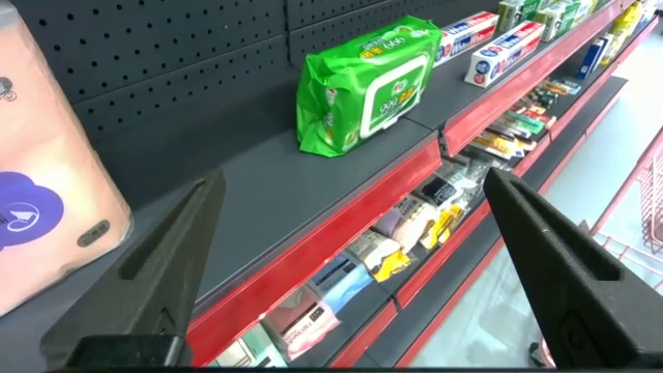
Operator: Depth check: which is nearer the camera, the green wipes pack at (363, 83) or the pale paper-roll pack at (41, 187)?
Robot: The pale paper-roll pack is nearer.
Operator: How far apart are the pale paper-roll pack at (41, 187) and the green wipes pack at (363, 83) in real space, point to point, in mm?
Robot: Straight line: 284 mm.
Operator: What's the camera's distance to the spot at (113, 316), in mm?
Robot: Depth: 69 mm.
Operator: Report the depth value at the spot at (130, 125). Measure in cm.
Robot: The depth is 48.3 cm.
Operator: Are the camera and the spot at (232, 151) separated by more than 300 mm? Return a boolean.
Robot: true
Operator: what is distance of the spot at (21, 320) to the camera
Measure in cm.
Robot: 26.8 cm.
